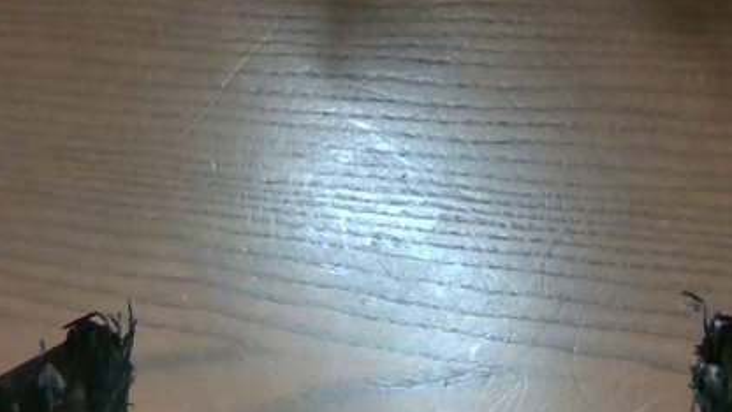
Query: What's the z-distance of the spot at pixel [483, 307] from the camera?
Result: 17.9 cm
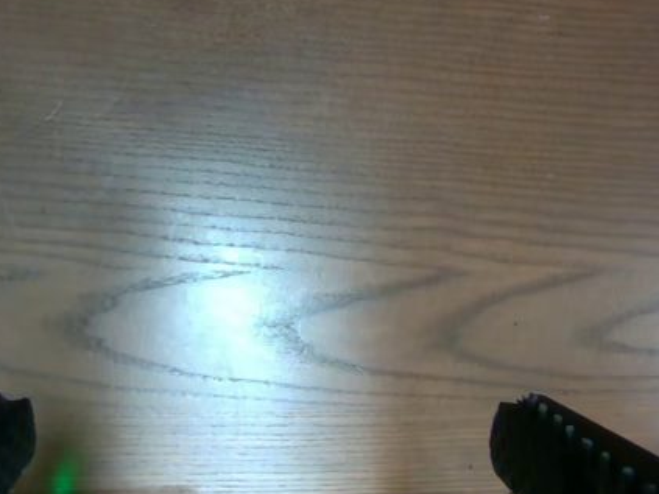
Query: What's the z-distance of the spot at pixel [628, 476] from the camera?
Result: 7.0 cm
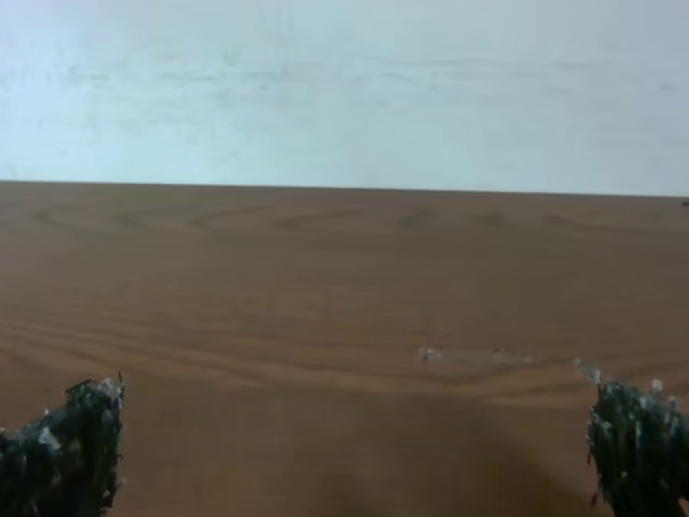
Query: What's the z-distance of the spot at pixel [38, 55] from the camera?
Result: 58.4 cm
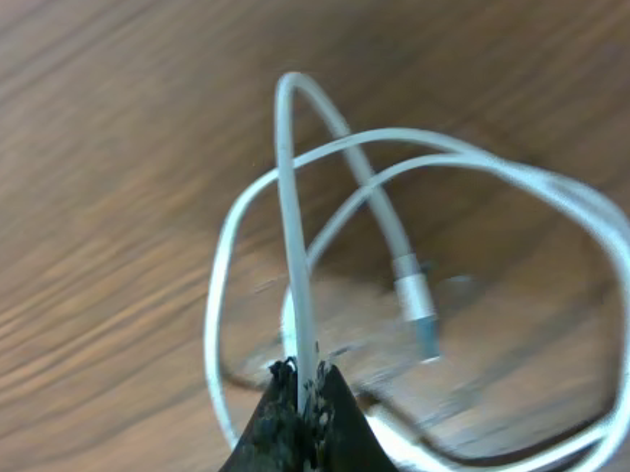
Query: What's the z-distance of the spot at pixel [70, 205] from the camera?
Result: 18.7 cm
